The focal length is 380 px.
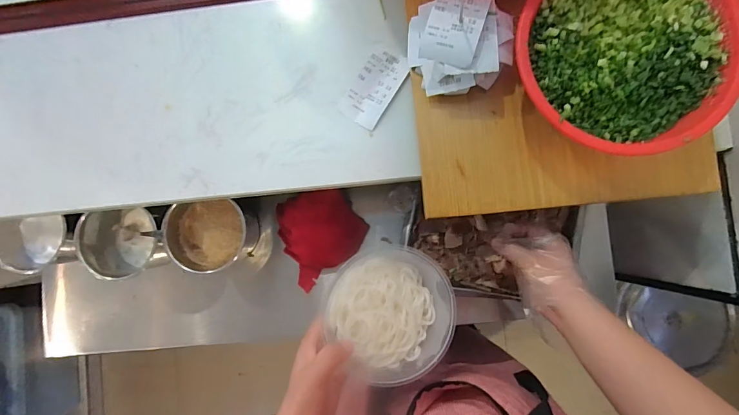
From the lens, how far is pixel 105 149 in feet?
1.592

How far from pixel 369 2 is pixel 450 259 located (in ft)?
1.188

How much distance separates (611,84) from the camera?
1.183 feet

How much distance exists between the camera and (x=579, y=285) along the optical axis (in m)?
0.406

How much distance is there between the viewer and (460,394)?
44.9 cm

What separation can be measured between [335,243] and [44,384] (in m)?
1.121

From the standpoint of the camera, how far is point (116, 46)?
1.558 ft

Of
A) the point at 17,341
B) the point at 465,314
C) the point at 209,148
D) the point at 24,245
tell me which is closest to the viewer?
the point at 209,148

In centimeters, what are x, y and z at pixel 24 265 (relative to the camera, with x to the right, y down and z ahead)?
(-51.3, 8.7, 55.8)

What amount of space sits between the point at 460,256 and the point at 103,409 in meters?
1.358

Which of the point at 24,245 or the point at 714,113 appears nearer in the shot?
the point at 714,113

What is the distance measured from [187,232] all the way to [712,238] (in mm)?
701

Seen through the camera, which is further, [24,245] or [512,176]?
[24,245]

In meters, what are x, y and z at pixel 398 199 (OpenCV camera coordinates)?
(0.043, -0.012, 0.566)

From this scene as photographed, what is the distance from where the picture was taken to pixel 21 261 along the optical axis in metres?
0.555

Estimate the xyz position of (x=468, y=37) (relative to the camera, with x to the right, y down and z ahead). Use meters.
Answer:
(0.097, -0.166, 0.367)

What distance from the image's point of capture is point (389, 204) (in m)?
0.563

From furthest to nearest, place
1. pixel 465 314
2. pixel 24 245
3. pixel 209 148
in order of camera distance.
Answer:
pixel 465 314 → pixel 24 245 → pixel 209 148

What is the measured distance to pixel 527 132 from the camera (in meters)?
0.417

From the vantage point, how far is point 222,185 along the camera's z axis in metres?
0.471

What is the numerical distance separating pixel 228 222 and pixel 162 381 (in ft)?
3.555

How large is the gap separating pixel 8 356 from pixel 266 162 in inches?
42.67

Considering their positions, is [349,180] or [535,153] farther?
[349,180]
